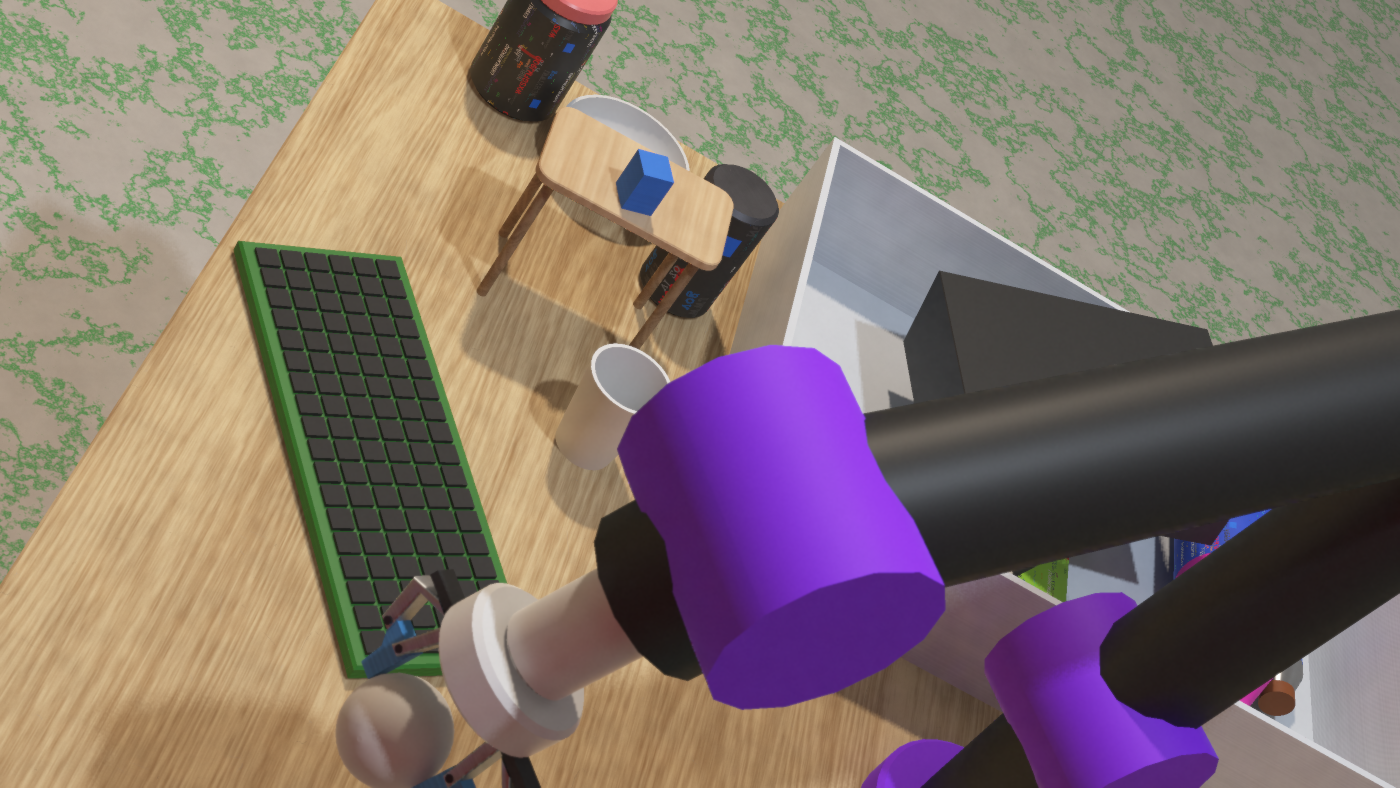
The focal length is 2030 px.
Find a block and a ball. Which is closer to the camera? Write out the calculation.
Block: pixel (644, 182), depth ≈ 147.7 cm
Ball: pixel (394, 731), depth ≈ 95.4 cm
Depths: 95.4 < 147.7
Closer to the camera: ball
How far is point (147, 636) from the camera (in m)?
1.222
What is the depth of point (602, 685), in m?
1.375
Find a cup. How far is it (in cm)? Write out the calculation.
Location: (595, 407)
Endpoints: (568, 458), (642, 352)
Size in pixels = √((642 − 568)² + (458 − 352)²) = 129 px
Real size ≈ 9.5 cm
Distance = focal length × real size / size in pixels = 2030 × 9.5 / 129 = 149.5 cm
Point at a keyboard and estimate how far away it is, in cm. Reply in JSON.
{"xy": [366, 437], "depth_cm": 138.8}
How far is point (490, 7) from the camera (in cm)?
321.3
